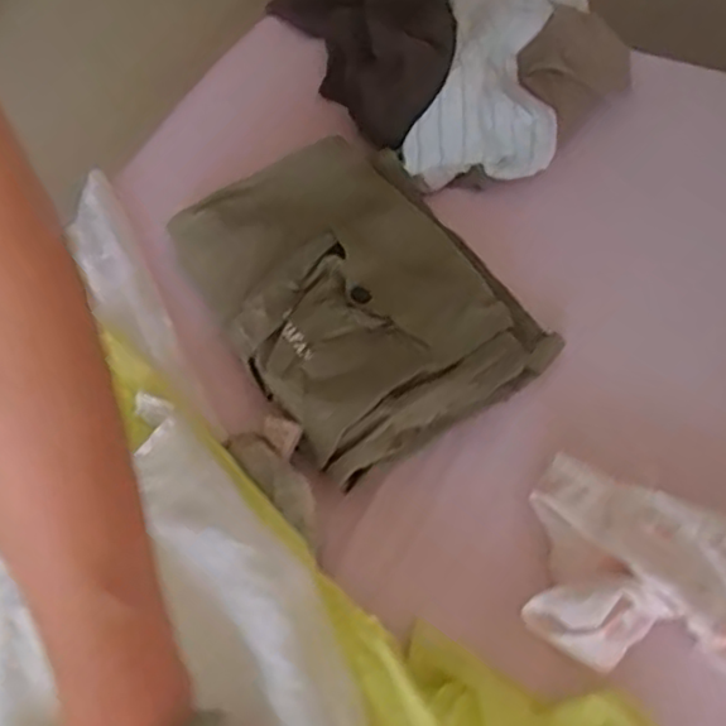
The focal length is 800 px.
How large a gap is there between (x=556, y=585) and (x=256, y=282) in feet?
1.008

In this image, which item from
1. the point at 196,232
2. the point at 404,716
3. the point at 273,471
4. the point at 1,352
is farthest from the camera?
the point at 196,232

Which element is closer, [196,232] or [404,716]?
[404,716]

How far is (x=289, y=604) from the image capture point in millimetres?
461

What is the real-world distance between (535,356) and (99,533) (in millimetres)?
395

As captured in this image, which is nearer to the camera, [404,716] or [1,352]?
[1,352]

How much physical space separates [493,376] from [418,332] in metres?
0.062

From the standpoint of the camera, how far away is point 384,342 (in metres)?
0.574

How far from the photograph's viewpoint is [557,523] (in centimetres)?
53.6

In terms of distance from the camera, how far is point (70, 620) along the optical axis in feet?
0.907

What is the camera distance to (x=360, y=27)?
0.728 meters

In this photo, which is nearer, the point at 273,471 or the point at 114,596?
the point at 114,596

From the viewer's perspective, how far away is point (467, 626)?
0.510 meters

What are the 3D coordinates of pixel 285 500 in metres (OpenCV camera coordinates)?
(-0.051, 0.089, 0.532)

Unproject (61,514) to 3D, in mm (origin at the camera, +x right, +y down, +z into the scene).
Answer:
(-104, 52, 279)

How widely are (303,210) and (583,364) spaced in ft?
2.101

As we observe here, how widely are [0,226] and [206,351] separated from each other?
34.9 cm

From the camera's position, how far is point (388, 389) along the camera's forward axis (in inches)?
21.89

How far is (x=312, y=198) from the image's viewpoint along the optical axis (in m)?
0.661

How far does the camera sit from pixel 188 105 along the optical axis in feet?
2.967

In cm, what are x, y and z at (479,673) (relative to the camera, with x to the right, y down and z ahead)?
(6.8, 18.2, 48.6)

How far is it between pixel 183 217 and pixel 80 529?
0.419 m

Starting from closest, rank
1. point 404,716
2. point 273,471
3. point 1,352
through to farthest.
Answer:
point 1,352, point 404,716, point 273,471
